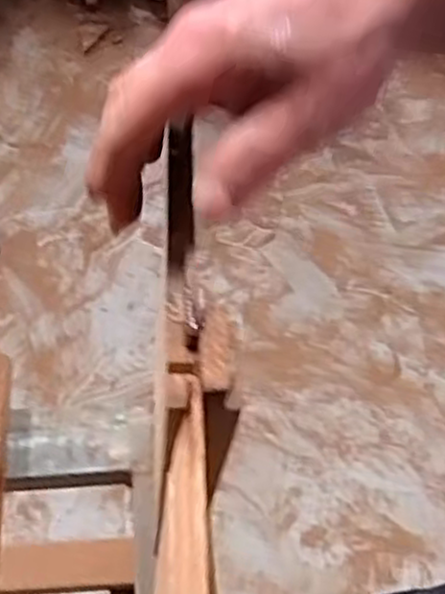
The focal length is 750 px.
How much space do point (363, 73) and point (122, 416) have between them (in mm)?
402

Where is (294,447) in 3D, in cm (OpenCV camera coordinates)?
(12.1, 24.9, 134.4)

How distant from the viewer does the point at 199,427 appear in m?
0.274

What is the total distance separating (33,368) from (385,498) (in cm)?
64.5

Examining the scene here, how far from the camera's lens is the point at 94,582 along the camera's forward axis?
3.479ft

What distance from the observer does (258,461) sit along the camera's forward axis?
132.8 centimetres

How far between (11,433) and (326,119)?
1.367 feet

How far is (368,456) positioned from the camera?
134.2 centimetres

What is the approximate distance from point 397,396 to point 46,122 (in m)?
0.925

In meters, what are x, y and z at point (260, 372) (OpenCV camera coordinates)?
(0.066, 0.130, 1.394)

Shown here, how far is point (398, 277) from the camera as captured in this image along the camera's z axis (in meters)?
1.502

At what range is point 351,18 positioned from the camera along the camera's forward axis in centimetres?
26.6

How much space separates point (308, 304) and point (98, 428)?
91.1cm

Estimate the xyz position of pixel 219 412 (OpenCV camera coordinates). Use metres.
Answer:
(-0.002, 0.041, 0.285)

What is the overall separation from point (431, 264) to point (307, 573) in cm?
63.1

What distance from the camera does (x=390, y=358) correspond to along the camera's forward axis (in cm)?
142.3

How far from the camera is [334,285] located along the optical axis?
149.4cm

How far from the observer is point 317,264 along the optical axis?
150.9 centimetres
